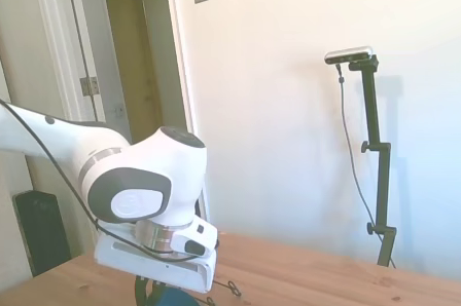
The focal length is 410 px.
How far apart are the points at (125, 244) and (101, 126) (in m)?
0.19
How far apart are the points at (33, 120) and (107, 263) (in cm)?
25.7
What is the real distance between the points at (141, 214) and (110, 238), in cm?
13.3
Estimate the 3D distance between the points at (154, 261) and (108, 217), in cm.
15.5
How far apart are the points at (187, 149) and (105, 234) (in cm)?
20.6
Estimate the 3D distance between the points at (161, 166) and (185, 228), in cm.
11.7
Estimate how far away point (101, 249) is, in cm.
64.8
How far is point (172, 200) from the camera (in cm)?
57.1
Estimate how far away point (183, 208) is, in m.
0.59
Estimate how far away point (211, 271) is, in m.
0.63
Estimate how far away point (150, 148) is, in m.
0.54
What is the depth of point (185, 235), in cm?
60.3
